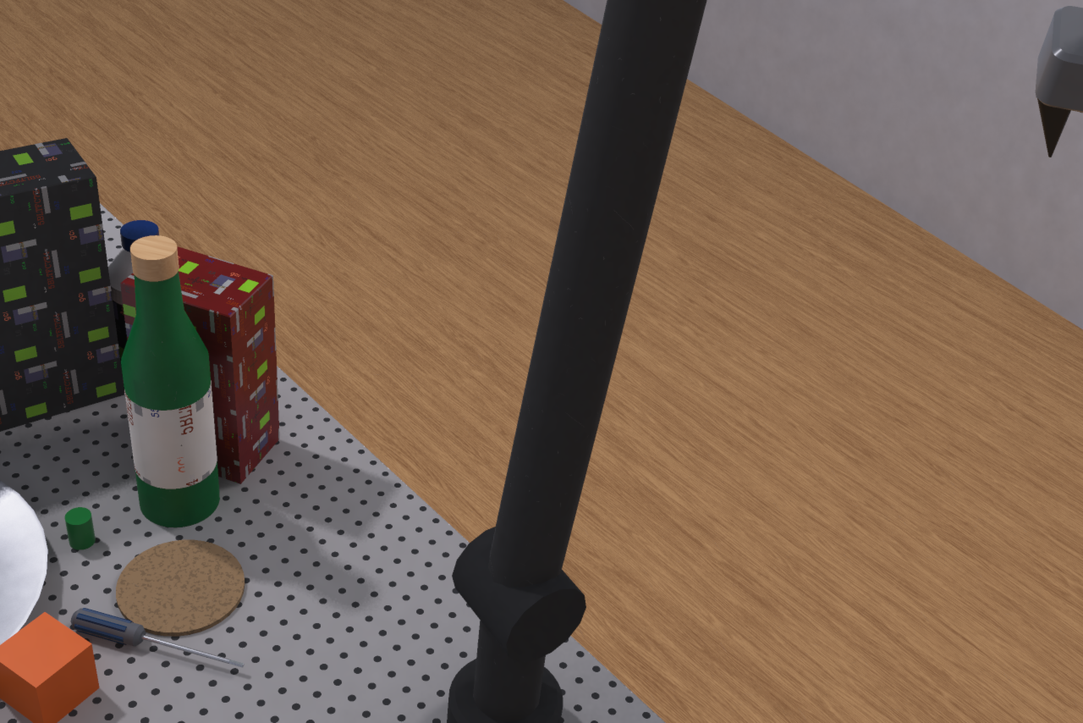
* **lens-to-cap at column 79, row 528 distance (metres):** 0.95
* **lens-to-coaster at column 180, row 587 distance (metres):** 0.94
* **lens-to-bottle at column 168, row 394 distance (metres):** 0.91
